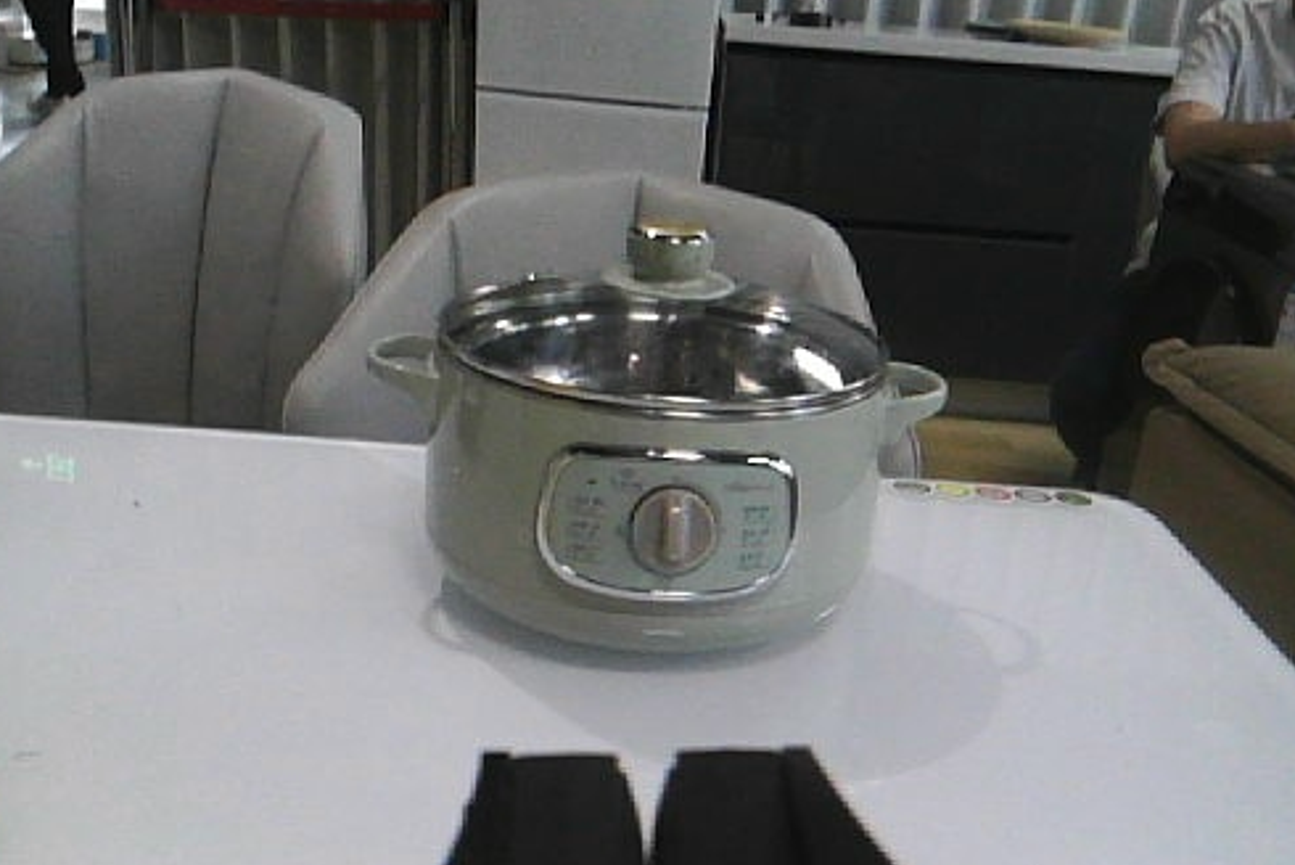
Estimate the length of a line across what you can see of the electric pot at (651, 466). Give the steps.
True size ≈ 17.8 cm
Edge pixels: (647, 650), (660, 301)
Size in pixels = √((660 − 647)² + (650 − 301)²) = 349 px
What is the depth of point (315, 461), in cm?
87.2
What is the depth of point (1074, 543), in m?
0.845
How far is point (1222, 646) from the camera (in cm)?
72.6
